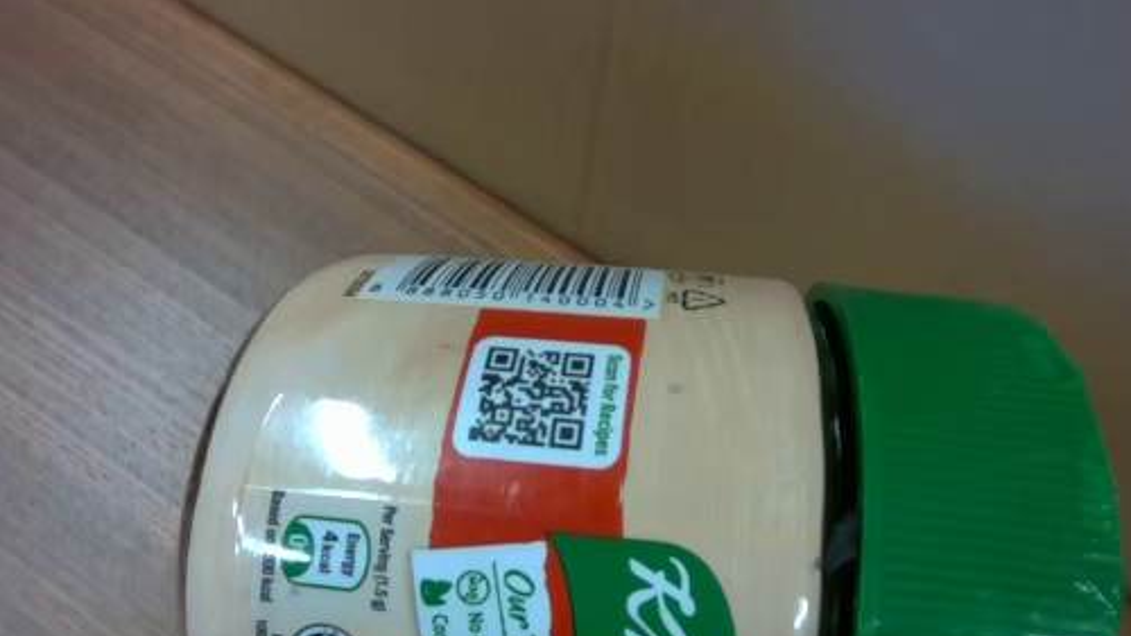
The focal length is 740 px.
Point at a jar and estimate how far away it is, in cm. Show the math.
Position in the image: (650, 530)
Endpoints: (188, 523), (1116, 523)
Size in the image = 1116 − 188 = 928 px
Actual size ≈ 8.3 cm
Distance from the camera = focal length × actual size ÷ size in the image = 740 × 8.3 ÷ 928 = 6.6 cm
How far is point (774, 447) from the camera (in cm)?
6.6
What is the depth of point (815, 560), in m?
0.062
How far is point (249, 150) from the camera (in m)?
0.306
